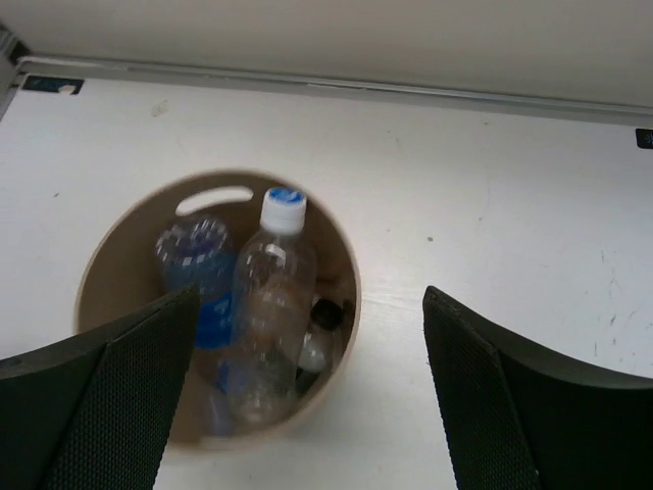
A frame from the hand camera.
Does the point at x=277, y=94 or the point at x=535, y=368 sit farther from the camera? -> point at x=277, y=94
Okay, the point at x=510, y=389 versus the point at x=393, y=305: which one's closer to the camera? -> point at x=510, y=389
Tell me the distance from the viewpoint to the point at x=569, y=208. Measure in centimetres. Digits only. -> 52.9
